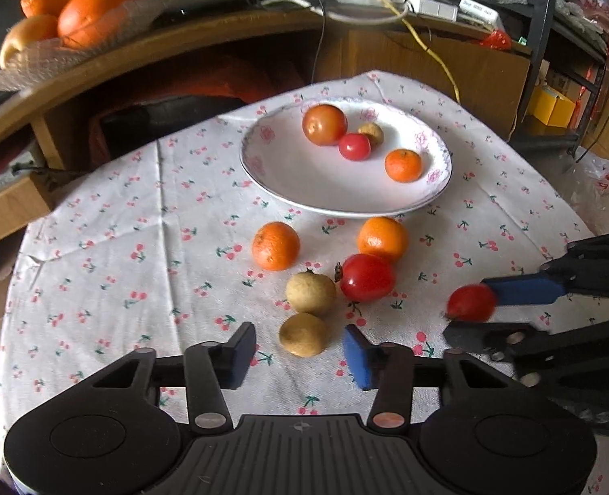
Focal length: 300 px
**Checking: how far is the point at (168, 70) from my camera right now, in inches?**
About 14.1 inches from the camera.

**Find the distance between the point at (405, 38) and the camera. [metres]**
0.337 metres.

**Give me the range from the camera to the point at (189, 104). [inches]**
The depth is 14.4 inches.

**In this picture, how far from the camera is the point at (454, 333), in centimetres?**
Its depth is about 14.0 centimetres.

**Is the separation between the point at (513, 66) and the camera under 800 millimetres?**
Yes

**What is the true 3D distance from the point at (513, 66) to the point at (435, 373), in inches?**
My estimate is 25.2 inches.

